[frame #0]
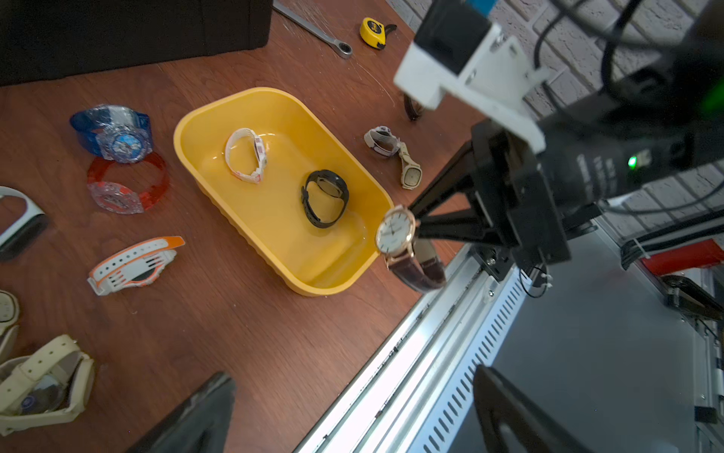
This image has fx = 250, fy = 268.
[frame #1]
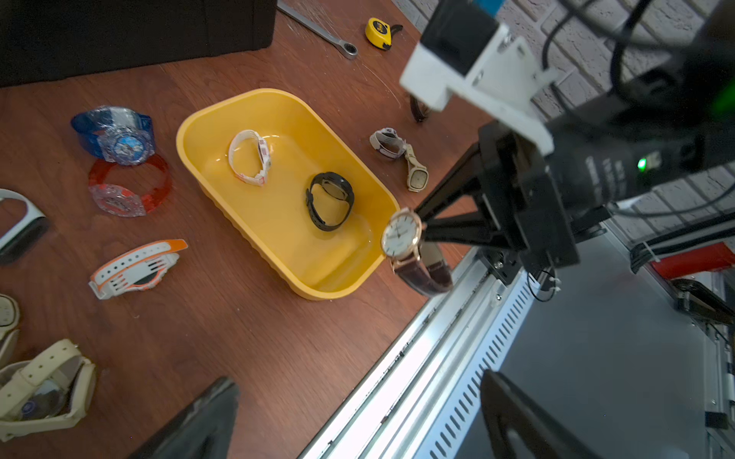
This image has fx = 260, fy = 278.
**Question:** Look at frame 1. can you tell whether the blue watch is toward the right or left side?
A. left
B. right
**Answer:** A. left

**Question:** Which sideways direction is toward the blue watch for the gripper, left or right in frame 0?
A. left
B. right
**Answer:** A. left

